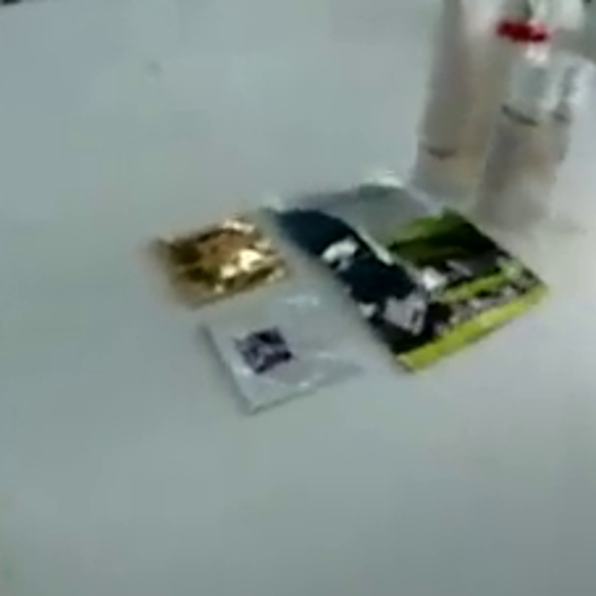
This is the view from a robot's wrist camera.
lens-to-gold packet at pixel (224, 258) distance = 33 centimetres.
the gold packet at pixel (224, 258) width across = 6 centimetres.
